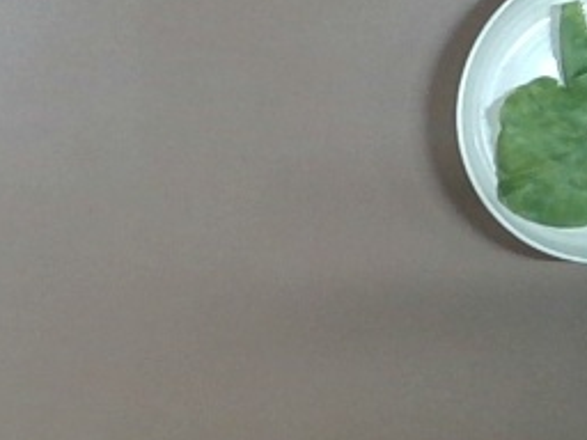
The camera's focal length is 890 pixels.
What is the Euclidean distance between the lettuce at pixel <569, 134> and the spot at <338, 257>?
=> 169 millimeters
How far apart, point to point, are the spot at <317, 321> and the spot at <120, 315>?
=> 134 millimeters
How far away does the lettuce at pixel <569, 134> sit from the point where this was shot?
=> 600 millimeters
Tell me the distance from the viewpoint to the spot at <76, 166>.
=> 577 millimeters
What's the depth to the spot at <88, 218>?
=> 583 millimeters
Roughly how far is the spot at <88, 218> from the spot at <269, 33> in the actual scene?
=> 172 millimeters
